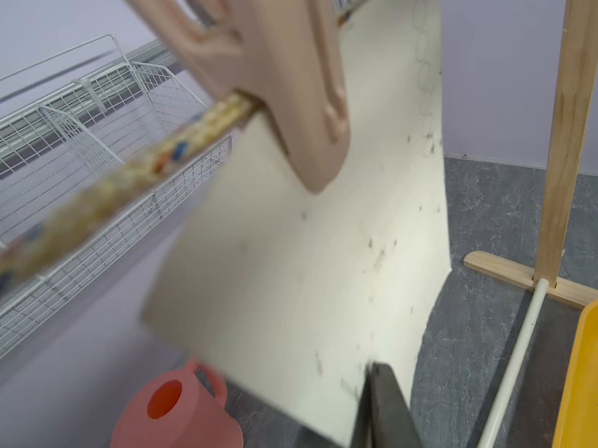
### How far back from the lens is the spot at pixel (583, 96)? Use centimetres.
Depth: 24.1 centimeters.

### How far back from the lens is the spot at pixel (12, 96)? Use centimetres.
Depth: 40.7 centimeters.

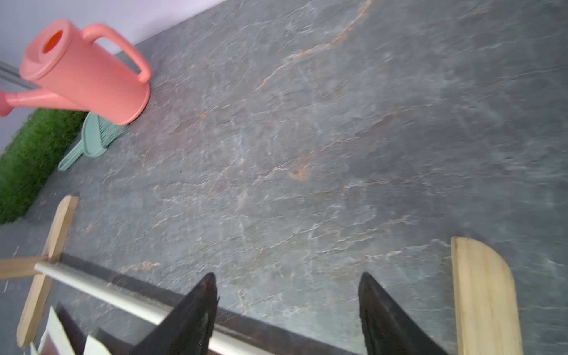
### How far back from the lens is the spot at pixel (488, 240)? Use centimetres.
Depth: 14.7 centimeters.

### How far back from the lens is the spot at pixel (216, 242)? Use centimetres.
Depth: 23.5 centimeters.

